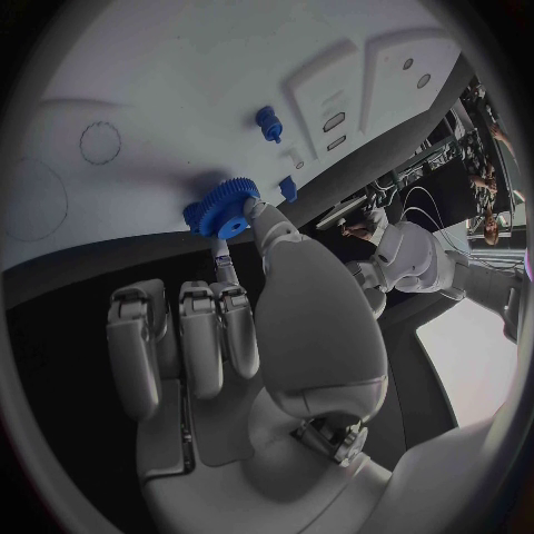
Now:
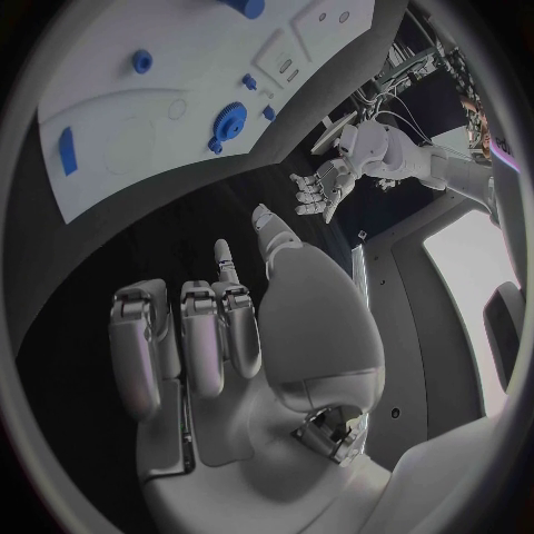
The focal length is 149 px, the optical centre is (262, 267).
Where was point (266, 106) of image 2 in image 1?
[286, 176]
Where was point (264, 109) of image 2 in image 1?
[282, 180]
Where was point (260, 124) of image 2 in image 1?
[273, 198]
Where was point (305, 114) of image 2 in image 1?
[327, 194]
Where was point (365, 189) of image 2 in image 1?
hidden
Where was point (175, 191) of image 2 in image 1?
[136, 260]
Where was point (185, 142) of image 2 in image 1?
[136, 206]
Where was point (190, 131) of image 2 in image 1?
[144, 190]
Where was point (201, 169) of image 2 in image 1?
[178, 239]
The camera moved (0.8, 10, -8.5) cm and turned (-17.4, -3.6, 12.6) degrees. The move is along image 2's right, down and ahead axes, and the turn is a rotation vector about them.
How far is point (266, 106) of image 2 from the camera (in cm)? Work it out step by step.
Same point in image 1: (286, 176)
Lens distortion: too large to triangulate
Estimated depth ≈ 22.5 cm
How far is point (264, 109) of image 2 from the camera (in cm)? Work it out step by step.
Same point in image 1: (282, 180)
Lens distortion: too large to triangulate
Estimated depth ≈ 23.0 cm
